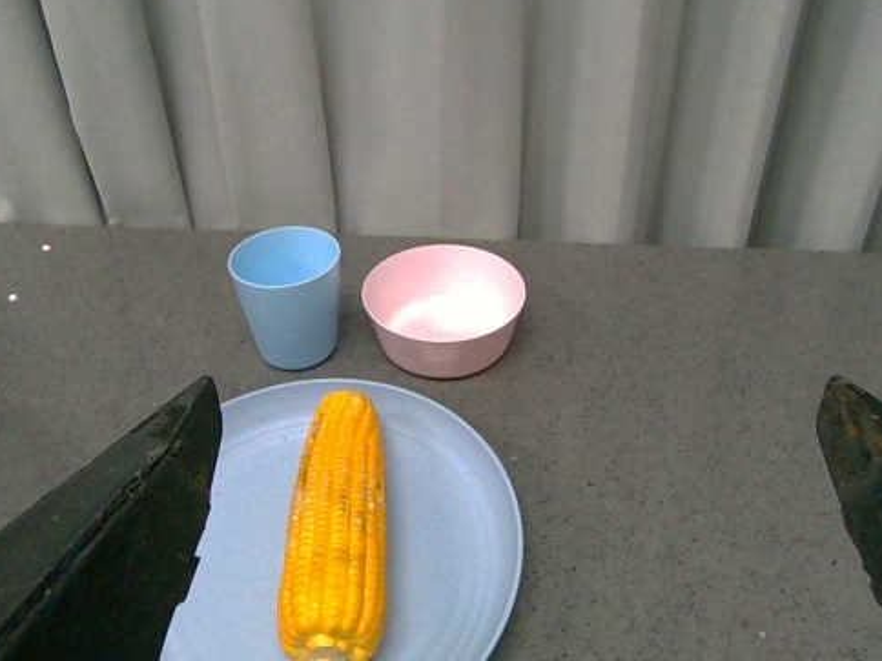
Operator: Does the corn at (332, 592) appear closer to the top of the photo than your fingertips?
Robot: No.
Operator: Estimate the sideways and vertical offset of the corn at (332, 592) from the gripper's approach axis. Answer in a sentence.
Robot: The gripper should go 59 millimeters to the left and 234 millimeters down.
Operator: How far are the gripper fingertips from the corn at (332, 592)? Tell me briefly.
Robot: Around 271 millimeters to the corn at (332, 592).
